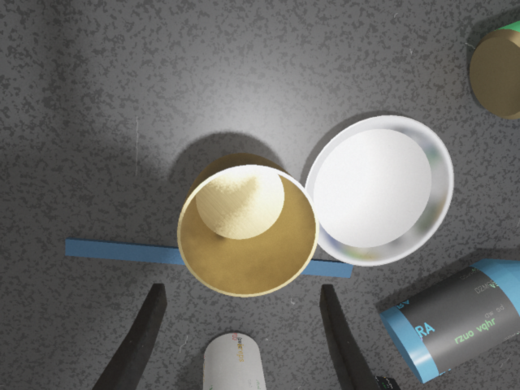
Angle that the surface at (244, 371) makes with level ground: 90 degrees
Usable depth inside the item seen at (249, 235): 7.5 centimeters
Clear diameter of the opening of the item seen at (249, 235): 8.5 centimeters
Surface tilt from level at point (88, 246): 0 degrees
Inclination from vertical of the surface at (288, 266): 1 degree
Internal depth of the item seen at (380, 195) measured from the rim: 1.3 centimeters
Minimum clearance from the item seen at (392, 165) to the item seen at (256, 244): 0.9 centimeters
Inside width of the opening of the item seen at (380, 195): 12.8 centimeters
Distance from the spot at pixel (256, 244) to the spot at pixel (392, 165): 13.4 centimeters
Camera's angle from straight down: 19 degrees
